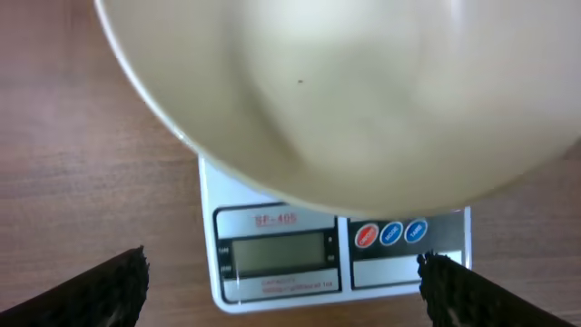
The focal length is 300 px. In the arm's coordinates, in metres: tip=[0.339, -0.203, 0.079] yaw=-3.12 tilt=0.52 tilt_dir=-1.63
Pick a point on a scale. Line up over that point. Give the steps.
Scale: pixel (297, 257)
Where the gripper would land: (284, 233)
Offset right in the picture: about 0.008 m
Offset up in the picture: about -0.014 m
Picture right, in the arm's axes = (cos(yaw), sin(yaw)) = (cos(-3.12), sin(-3.12)) = (-1.000, -0.022)
Picture up, in the arm's axes = (-sin(yaw), cos(yaw)) = (0.022, -1.000)
Move = offset right * picture right + offset up * picture up = 0.008 * (-1.000, -0.022) + (-0.014) * (0.022, -1.000) = (-0.008, 0.014) m
Target = tip + move = (0.339, -0.203) + (-0.008, 0.014) = (0.331, -0.189) m
Distance to move = sqrt((-0.008)^2 + 0.014^2) = 0.016 m
Already lined up (within 0.02 m)? 0.016 < 0.02, so yes
